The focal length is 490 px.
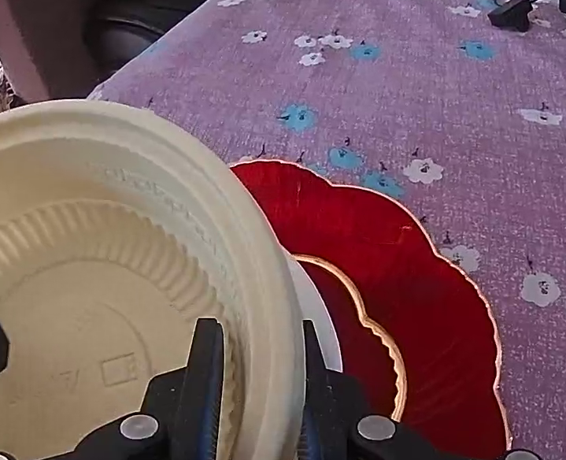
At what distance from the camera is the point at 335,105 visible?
0.29 meters

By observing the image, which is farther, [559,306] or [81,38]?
[81,38]

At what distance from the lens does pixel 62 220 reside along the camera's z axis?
0.491ft

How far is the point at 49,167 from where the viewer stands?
13.7cm

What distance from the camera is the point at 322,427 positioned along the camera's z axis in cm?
7.9

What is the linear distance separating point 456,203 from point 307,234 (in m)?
0.09

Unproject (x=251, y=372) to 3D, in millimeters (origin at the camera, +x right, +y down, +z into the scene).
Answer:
(-6, 27, 89)

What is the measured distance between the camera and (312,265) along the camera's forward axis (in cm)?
18.2

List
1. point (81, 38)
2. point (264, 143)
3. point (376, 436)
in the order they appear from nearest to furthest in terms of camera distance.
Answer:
point (376, 436), point (264, 143), point (81, 38)

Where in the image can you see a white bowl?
[323, 334]

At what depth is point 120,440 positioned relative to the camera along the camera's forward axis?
2.85 inches

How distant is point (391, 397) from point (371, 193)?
74 millimetres

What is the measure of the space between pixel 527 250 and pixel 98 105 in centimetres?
18.4

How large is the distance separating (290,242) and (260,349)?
0.332 ft

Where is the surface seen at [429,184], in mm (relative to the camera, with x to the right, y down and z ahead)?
(74, -22, 237)

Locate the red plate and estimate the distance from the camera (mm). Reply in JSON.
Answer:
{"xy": [413, 294], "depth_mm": 157}

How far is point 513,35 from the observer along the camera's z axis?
316 millimetres

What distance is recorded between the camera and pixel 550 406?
153 millimetres

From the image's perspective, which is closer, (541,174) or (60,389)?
(60,389)
